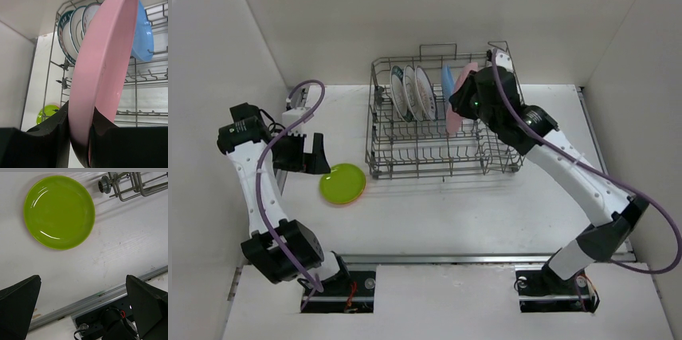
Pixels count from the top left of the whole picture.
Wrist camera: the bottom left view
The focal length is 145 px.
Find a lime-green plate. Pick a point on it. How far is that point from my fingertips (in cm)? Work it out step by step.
Where the fingertips would meet: at (82, 278), depth ≈ 14.9 cm
Lime-green plate: at (60, 211), depth ≈ 32.1 cm
Ahead = object depth - fingertip depth = 32.1 - 14.9 = 17.2 cm
Right of the fingertips ≈ -5.6 cm
Down from the fingertips ≈ -13.1 cm
Total distance = √(ahead² + right² + down²) = √(17.2² + (-5.6)² + (-13.1)²) = 22.3 cm
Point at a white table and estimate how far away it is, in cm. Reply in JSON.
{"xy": [146, 235], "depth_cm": 39.7}
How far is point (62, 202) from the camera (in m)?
0.316
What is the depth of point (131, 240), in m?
0.391
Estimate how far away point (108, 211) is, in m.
0.352
